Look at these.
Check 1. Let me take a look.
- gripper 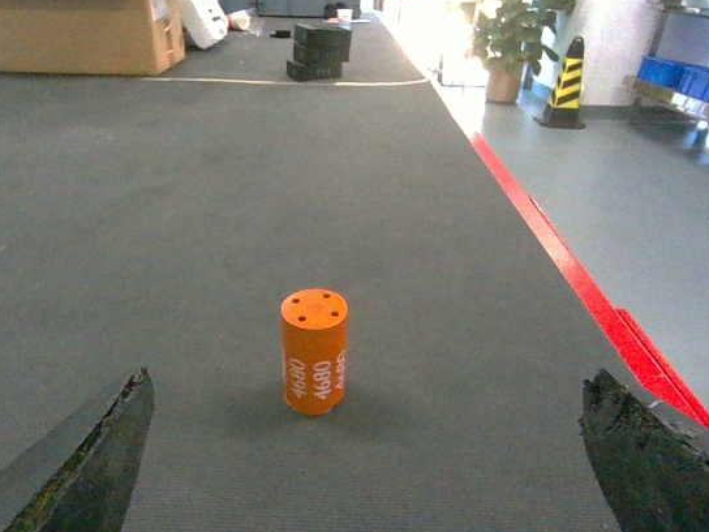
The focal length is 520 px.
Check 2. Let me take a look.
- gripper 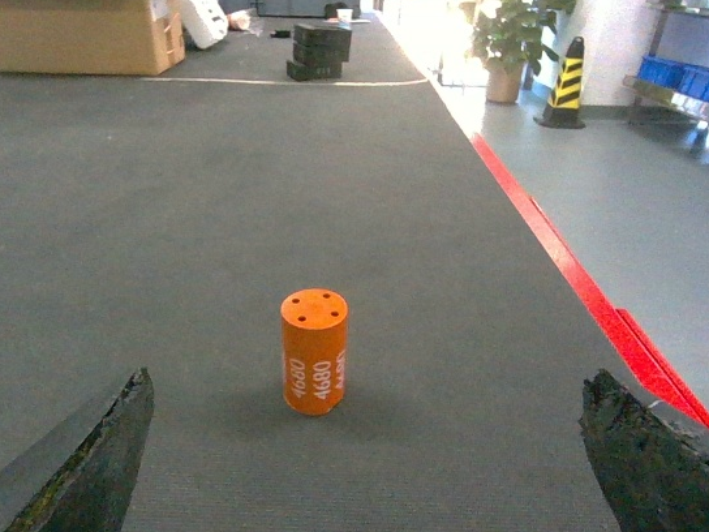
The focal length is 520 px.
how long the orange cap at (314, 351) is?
about 9.0 cm

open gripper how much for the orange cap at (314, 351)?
about 4.2 cm

